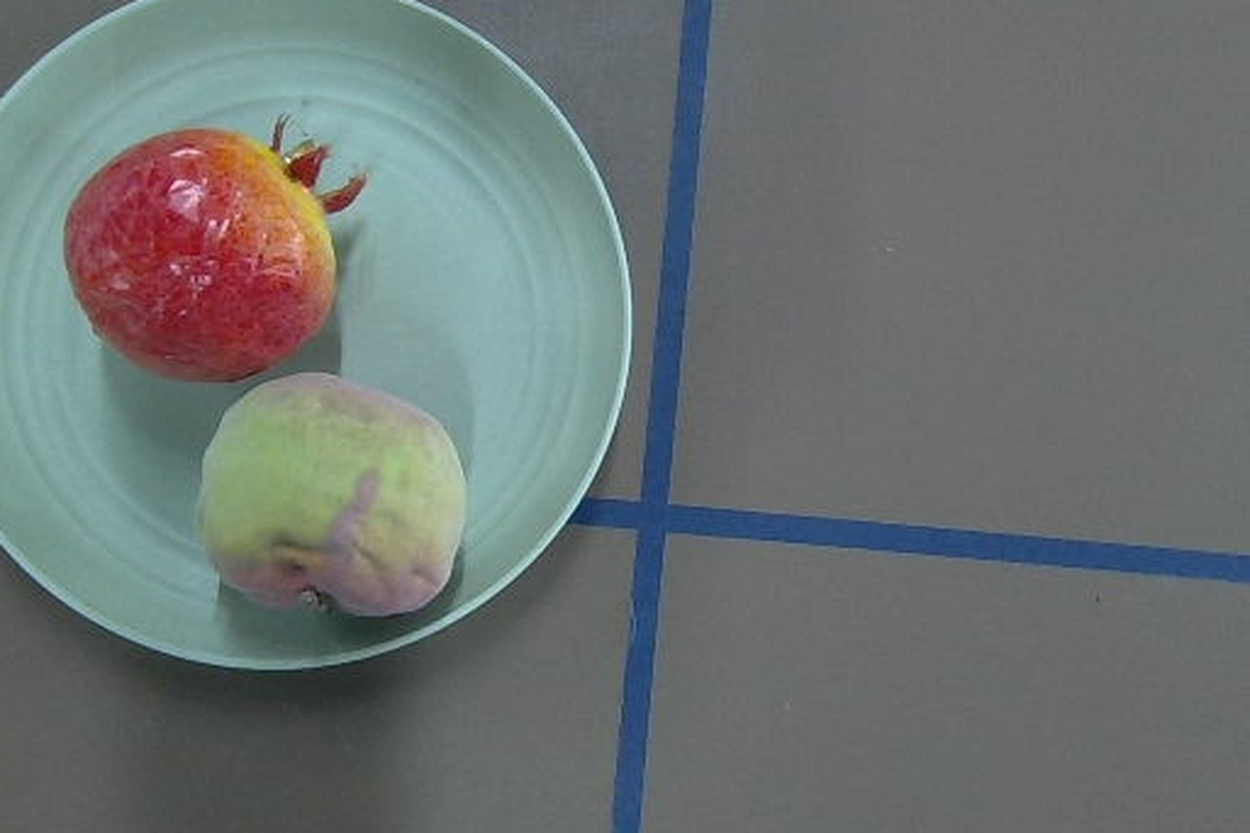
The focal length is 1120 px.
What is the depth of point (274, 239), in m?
0.33
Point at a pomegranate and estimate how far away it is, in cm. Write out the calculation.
Pixel: (196, 252)
Opposite edges: (168, 373), (236, 132)
Apparent size = sqrt((236 - 168)^2 + (373 - 132)^2) = 250 px
True size: about 7.5 cm
Distance from the camera = focal length * true size / apparent size = 1120 * 7.5 / 250 = 33.6 cm
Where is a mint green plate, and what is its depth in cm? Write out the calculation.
Pixel: (522, 266)
Opposite edges: (119, 11), (431, 634)
Apparent size = sqrt((431 - 119)^2 + (634 - 11)^2) = 697 px
True size: about 22.9 cm
Distance from the camera = focal length * true size / apparent size = 1120 * 22.9 / 697 = 36.8 cm
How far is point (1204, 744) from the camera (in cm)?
40.4
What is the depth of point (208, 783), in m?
0.38
